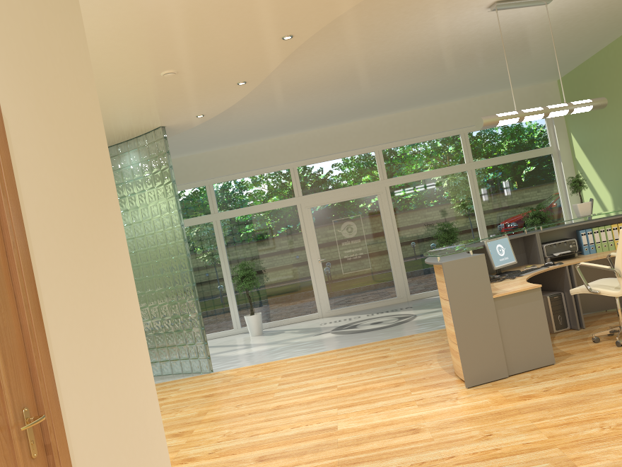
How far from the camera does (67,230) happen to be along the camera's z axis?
2459 millimetres

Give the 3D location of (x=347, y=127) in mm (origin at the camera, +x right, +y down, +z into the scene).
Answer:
(682, -1992, 11774)

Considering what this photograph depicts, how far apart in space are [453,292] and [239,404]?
2485 millimetres

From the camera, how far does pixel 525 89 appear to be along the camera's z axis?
11.6 m

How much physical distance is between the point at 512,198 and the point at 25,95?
34.8 ft

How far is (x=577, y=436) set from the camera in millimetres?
3757

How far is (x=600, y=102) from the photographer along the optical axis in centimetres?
661

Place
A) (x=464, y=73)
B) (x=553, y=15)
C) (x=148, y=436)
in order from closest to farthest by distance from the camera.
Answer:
(x=148, y=436)
(x=553, y=15)
(x=464, y=73)

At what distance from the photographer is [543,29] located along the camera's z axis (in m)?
7.85

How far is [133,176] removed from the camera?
29.0ft

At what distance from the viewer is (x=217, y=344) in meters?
11.1

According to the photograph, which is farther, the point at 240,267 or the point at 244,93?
the point at 240,267

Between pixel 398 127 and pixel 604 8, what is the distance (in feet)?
15.4

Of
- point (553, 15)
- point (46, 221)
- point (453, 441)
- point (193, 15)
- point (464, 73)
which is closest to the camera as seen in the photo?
point (46, 221)

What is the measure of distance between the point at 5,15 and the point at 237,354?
7687mm

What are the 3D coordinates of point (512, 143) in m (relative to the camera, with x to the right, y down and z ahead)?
(3.79, -1.68, 11.78)

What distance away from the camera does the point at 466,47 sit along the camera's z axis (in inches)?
314

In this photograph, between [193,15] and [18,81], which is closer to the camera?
[18,81]

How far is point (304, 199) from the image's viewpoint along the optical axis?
39.1 feet

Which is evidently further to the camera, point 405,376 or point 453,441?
point 405,376

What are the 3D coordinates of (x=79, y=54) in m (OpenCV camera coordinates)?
(-1.10, -0.85, 2.99)

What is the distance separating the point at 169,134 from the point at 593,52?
6630 millimetres

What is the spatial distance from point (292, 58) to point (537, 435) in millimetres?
4757
